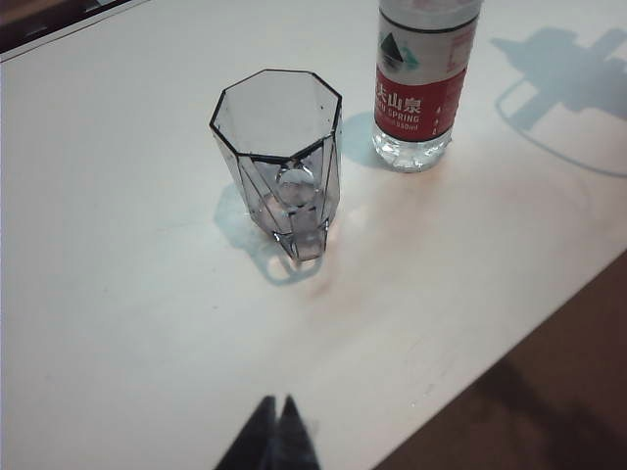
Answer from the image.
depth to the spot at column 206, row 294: 12.5 in.
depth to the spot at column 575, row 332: 11.5 in.
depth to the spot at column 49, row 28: 20.4 in.
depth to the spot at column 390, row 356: 11.2 in.
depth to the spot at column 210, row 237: 13.5 in.
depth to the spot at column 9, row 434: 10.7 in.
